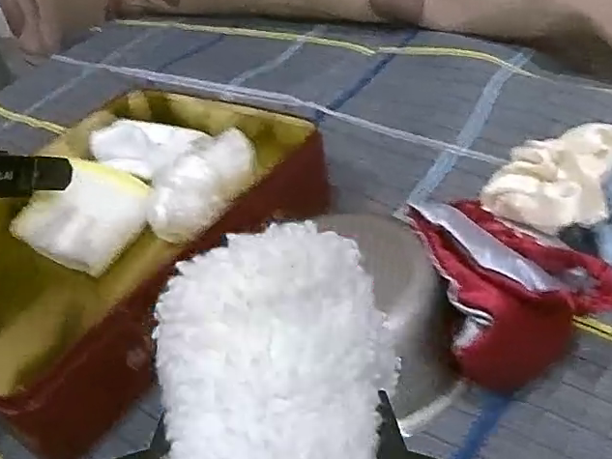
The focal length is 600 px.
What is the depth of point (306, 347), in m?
0.102
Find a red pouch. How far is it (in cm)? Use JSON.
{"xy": [520, 290], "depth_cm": 22.7}
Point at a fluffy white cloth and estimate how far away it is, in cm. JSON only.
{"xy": [273, 333], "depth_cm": 10.4}
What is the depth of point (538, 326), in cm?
22.7
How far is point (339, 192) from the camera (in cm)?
37.2
